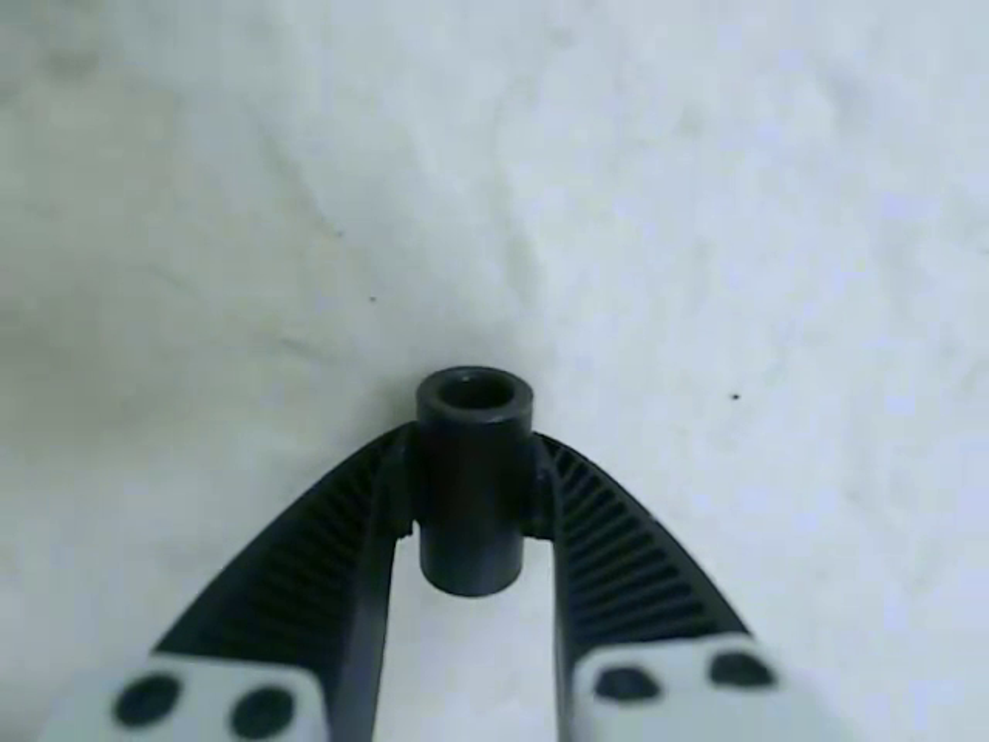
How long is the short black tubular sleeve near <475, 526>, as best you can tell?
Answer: Approximately 4.1 centimeters.
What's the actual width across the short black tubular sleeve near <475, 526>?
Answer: Approximately 2.2 centimeters.
